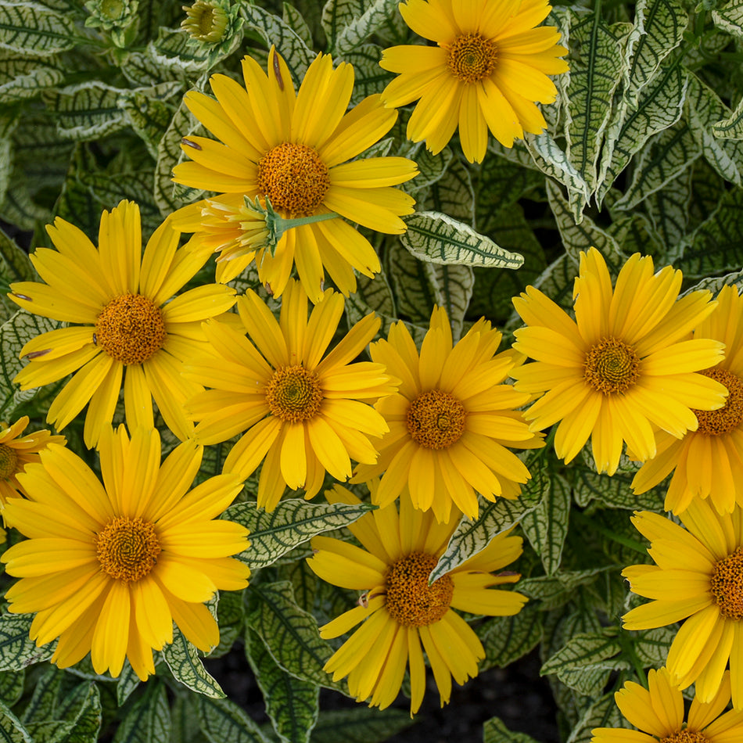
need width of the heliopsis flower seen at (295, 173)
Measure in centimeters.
Roughly 6.8 cm.
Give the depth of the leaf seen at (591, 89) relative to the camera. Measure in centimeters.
35.9 cm from the camera.
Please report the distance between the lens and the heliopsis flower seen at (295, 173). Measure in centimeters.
Estimated at 34.2 cm.
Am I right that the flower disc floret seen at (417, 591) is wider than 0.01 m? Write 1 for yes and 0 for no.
1
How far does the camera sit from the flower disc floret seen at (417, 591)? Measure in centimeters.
It's 36.6 cm away.
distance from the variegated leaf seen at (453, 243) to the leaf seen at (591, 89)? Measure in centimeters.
Roughly 6.0 cm in a straight line.
